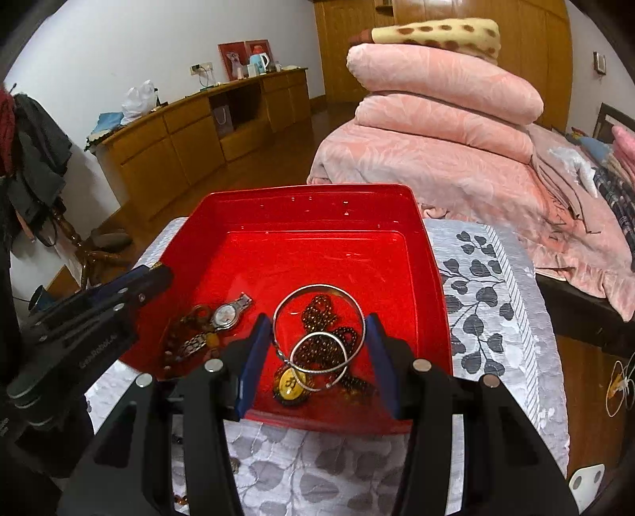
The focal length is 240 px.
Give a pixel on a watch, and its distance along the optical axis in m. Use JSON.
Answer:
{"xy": [225, 314], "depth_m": 0.223}

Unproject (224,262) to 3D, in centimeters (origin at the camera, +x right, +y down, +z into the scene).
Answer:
(-11.8, 0.3, 29.0)

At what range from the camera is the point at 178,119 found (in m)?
1.17

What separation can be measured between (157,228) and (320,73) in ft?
10.89

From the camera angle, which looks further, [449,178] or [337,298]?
[449,178]

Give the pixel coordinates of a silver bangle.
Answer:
(317, 289)

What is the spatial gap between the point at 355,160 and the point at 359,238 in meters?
0.40

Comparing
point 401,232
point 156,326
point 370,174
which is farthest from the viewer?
point 370,174

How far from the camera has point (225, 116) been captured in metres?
1.51

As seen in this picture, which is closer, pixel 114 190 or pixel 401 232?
pixel 401 232

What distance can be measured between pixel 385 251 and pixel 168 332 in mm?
252

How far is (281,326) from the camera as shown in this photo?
0.721 feet

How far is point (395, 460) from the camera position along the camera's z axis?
0.416 ft

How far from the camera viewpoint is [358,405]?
161 mm

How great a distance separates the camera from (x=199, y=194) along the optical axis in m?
1.43

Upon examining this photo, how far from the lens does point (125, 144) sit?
3.029 feet

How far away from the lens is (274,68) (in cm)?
176.5

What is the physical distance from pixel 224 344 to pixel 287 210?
0.17 m

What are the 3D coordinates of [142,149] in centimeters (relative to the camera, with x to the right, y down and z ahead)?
(-102.7, -64.9, 103.4)
